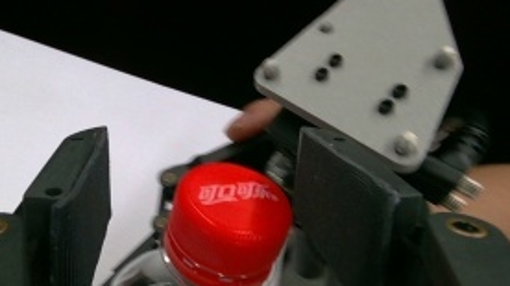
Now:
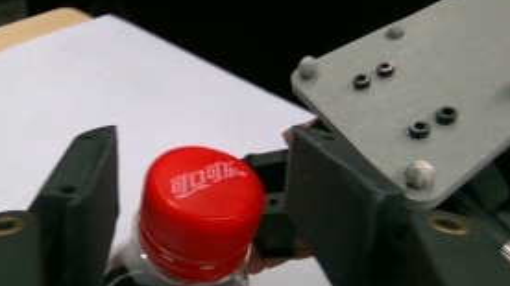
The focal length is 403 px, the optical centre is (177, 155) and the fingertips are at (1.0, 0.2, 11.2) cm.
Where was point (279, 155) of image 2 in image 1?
[227, 152]
